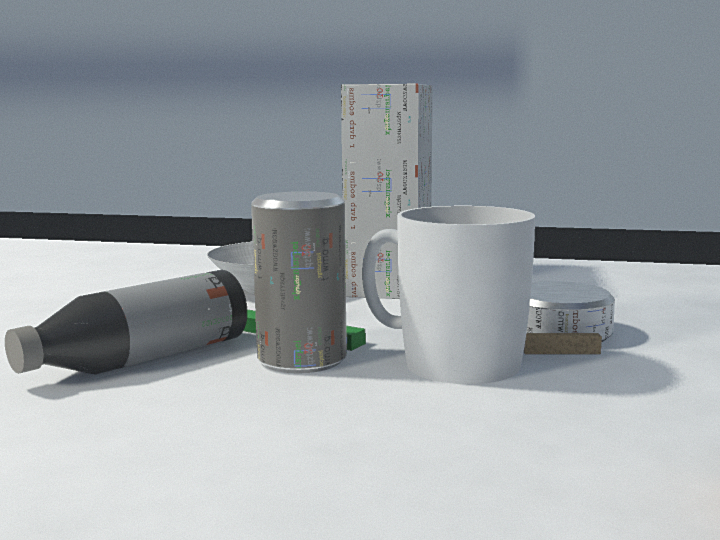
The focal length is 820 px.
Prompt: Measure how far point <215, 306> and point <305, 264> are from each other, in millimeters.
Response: 99 mm

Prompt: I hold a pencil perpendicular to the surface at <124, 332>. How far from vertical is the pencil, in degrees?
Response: 81 degrees

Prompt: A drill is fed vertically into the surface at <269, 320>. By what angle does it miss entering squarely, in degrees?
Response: 90 degrees

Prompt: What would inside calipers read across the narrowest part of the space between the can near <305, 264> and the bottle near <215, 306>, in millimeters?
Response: 26 mm

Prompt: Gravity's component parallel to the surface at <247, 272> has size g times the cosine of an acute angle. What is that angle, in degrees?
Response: 42 degrees

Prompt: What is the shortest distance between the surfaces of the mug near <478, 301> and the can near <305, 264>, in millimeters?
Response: 16 mm

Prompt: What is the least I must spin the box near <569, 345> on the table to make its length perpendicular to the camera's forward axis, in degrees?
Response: 2 degrees

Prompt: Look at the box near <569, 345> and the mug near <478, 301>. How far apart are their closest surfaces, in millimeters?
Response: 11 mm

